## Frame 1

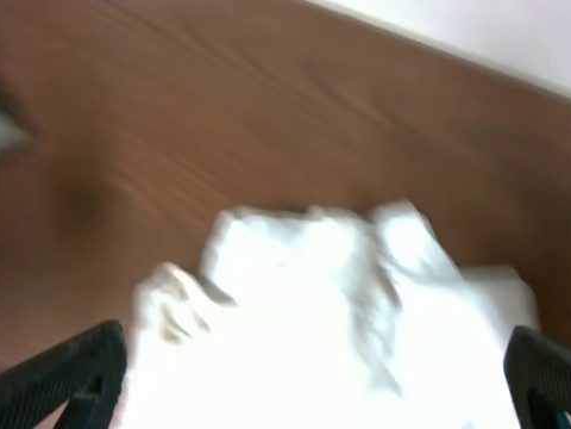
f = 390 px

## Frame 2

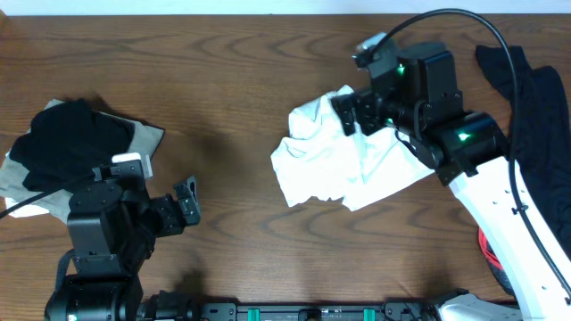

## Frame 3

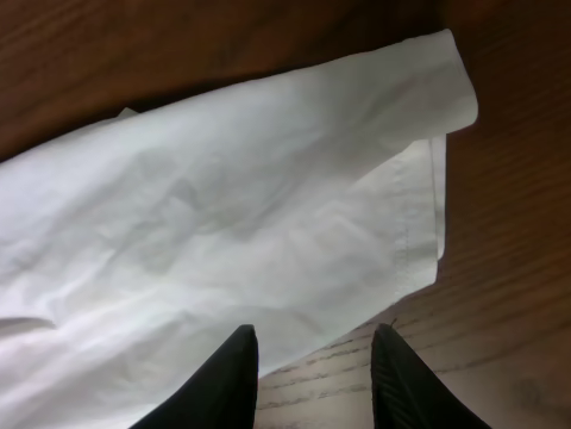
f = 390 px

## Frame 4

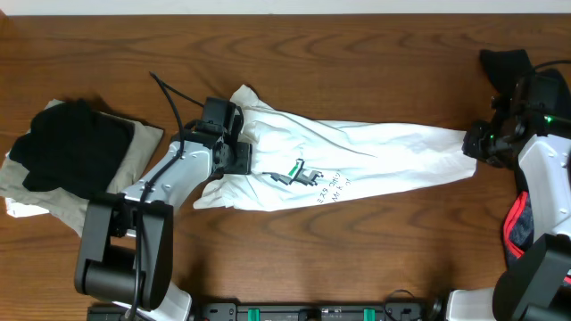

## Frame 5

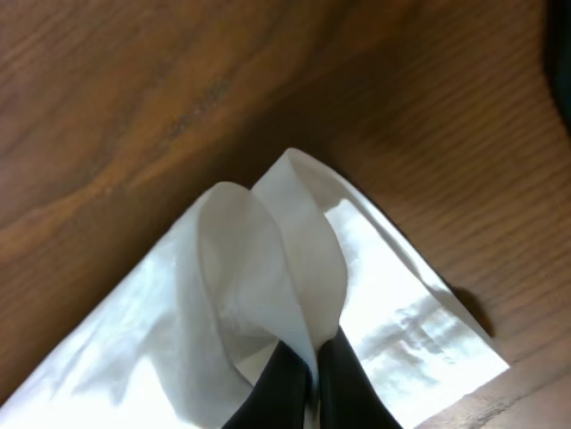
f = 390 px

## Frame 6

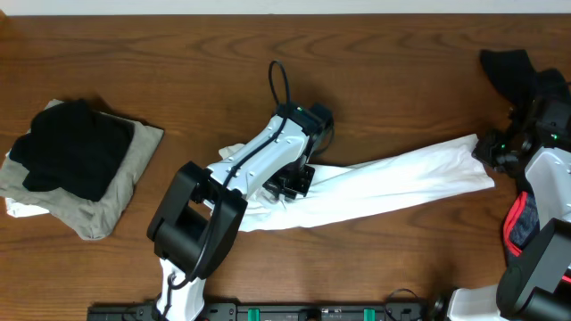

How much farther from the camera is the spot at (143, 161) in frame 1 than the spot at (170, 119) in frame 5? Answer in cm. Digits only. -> 26.4
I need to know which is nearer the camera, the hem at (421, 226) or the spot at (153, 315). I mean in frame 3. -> hem at (421, 226)
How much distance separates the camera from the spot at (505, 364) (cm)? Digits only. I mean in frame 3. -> 19.2
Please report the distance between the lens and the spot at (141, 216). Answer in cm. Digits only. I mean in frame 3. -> 22.0
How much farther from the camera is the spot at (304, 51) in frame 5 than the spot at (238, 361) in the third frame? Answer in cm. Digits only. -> 9.1
